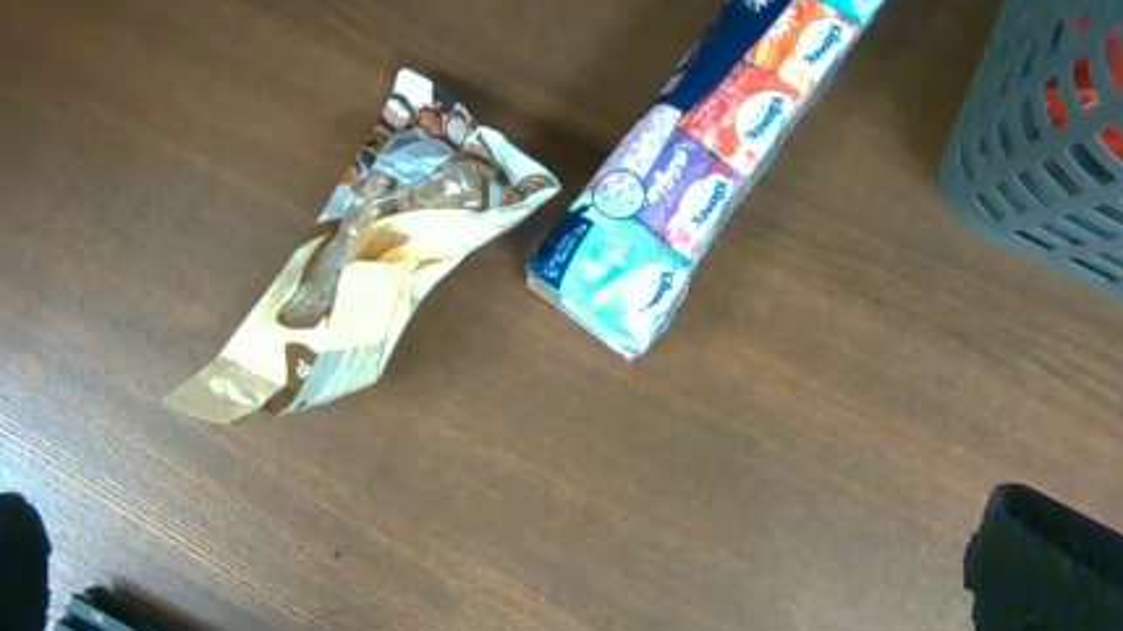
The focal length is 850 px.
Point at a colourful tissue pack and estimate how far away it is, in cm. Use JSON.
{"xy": [616, 260], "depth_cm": 41.9}
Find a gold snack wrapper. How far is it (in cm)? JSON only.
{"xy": [435, 189], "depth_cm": 43.2}
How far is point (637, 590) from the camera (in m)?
0.45
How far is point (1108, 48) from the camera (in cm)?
31.9
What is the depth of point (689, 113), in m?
0.44
